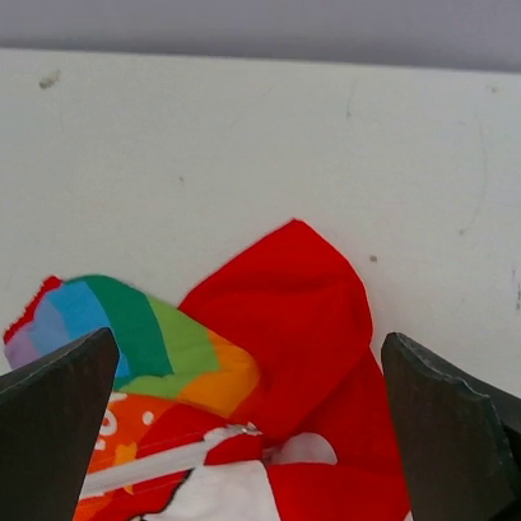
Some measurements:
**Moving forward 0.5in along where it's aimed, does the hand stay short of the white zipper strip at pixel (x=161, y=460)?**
yes

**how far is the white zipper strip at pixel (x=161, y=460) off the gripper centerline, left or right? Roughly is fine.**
2in to the left

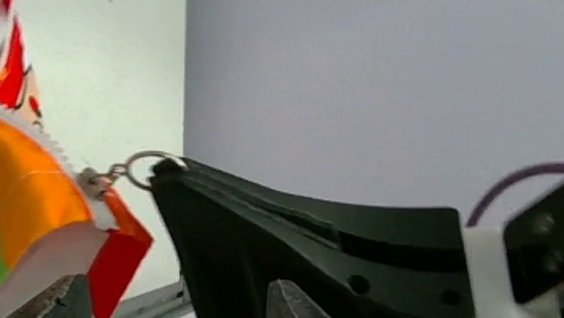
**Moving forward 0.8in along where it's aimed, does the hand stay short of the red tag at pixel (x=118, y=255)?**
yes

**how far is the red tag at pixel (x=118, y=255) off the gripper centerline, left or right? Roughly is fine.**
1in to the left

